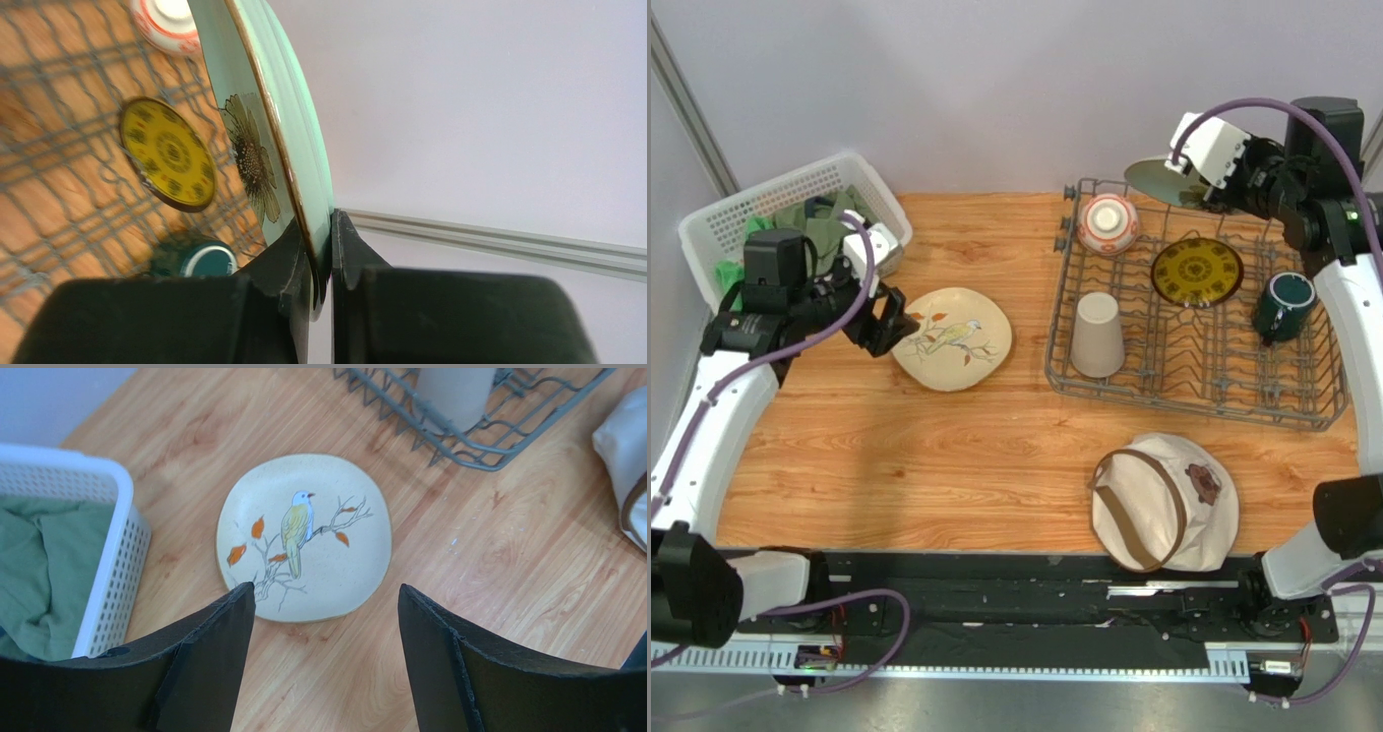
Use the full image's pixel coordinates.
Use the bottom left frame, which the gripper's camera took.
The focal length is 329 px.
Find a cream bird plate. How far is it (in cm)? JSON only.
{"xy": [304, 535], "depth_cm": 38.2}
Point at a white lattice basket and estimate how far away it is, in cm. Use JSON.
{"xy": [114, 558], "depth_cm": 29.3}
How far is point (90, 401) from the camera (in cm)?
44.1
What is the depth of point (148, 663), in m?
0.06
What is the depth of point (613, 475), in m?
0.35
